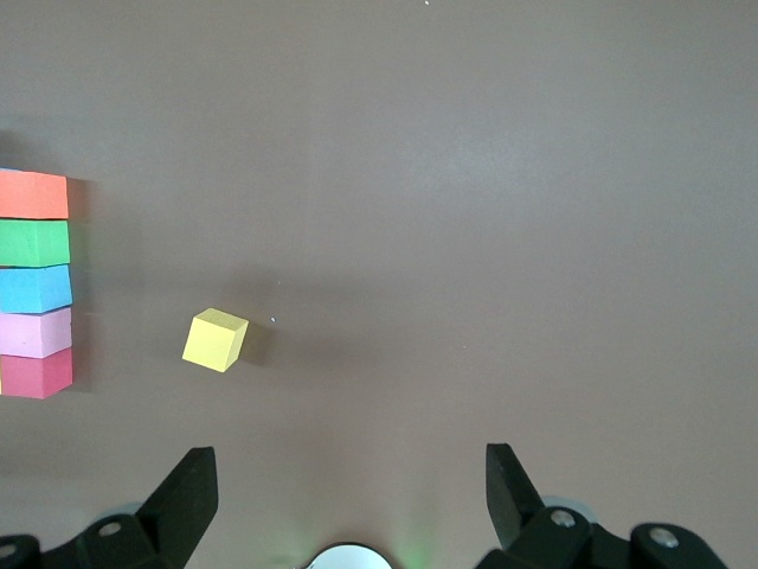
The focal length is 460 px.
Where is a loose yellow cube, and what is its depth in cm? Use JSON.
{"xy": [214, 341], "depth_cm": 61.3}
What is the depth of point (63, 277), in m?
0.66
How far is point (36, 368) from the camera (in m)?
0.63
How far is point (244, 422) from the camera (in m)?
0.70
